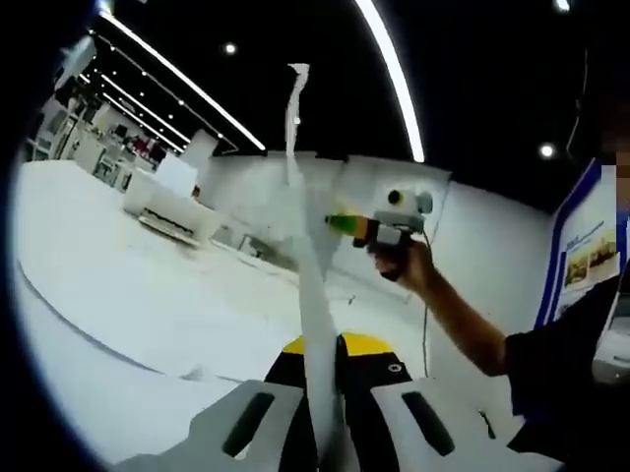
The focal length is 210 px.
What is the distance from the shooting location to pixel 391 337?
2.671 feet

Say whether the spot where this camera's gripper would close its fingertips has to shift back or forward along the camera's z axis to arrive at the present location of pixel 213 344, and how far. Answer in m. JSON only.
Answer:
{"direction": "forward", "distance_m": 0.091}

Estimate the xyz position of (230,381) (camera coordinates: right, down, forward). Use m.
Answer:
(-0.112, 0.159, 0.167)

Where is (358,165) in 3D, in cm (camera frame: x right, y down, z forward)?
(42.0, -114.5, 320.2)

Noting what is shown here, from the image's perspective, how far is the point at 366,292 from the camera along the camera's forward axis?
7.848 ft

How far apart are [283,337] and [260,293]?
10.31 inches

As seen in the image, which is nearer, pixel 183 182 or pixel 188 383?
pixel 188 383

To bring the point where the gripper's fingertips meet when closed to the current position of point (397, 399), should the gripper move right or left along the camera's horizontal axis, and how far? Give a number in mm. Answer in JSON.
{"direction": "right", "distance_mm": 22}

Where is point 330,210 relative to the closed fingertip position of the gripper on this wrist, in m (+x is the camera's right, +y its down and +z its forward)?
(0.000, -0.079, 0.105)

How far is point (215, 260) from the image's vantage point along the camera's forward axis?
65.3 cm

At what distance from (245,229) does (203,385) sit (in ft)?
11.01

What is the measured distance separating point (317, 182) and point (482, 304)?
302.1 cm

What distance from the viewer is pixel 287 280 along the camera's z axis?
1.09 metres

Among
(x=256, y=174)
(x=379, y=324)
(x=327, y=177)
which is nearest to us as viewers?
(x=379, y=324)

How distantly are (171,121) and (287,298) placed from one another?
648.8 centimetres

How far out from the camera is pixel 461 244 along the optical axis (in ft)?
6.83

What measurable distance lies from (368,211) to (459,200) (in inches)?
49.07

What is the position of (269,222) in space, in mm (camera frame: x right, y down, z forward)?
(-1115, -245, 3531)

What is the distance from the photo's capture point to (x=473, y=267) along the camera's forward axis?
191.9 centimetres

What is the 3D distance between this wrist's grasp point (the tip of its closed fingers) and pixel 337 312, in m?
0.81

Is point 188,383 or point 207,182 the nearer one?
point 188,383

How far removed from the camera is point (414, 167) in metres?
2.74

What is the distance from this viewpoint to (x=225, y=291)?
1.434 ft

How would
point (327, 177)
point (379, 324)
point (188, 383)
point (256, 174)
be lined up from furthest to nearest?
1. point (256, 174)
2. point (327, 177)
3. point (379, 324)
4. point (188, 383)

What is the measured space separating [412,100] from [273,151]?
370.4 centimetres

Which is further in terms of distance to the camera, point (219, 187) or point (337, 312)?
point (219, 187)

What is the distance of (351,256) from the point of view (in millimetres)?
2652
